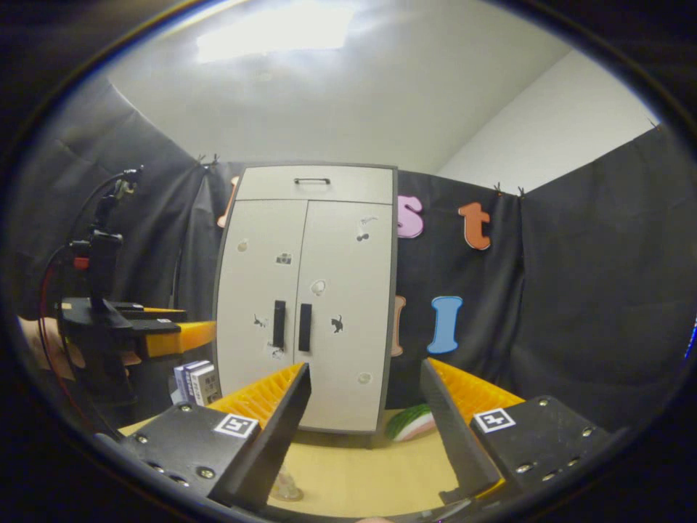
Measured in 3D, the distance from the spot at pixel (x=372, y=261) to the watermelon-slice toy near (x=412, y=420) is 0.684 m.
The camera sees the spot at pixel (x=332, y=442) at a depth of 0.604 m.
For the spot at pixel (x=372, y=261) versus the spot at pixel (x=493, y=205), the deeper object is the spot at pixel (x=493, y=205).
